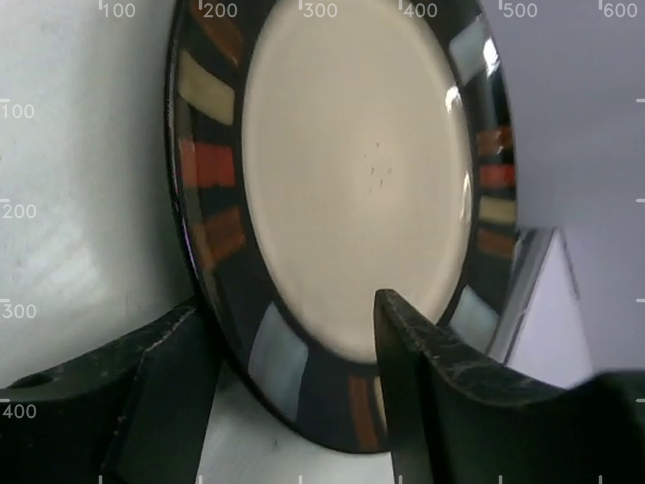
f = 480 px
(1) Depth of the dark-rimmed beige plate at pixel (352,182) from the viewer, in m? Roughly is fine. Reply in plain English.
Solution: Along the camera's viewing axis, the dark-rimmed beige plate at pixel (352,182) is 0.19 m out.
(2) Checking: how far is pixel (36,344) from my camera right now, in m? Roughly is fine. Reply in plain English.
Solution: The distance from the camera to pixel (36,344) is 0.11 m.
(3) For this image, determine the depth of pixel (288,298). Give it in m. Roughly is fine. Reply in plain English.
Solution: Pixel (288,298) has a depth from the camera of 0.17 m.
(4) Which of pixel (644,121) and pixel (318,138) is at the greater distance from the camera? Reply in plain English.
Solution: Of the two, pixel (644,121) and pixel (318,138), the farther is pixel (644,121).
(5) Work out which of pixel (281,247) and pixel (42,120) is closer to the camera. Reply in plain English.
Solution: Looking at pixel (281,247) and pixel (42,120), the camera sits closer to pixel (42,120).
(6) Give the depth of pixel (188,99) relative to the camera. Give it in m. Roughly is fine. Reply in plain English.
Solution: In camera coordinates, pixel (188,99) has a depth of 0.12 m.
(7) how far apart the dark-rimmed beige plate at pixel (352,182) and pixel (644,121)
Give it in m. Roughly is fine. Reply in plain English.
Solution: From the dark-rimmed beige plate at pixel (352,182) to pixel (644,121) it is 0.24 m.
